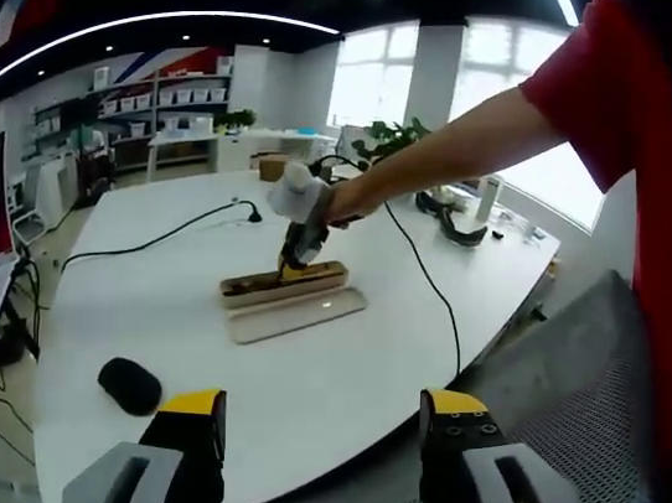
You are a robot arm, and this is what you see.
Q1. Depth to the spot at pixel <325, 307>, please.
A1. 431 mm

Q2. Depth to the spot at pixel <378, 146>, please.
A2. 1039 mm

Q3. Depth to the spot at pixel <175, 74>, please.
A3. 4061 mm

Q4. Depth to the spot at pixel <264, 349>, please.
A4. 334 mm

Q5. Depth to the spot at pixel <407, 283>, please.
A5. 540 mm

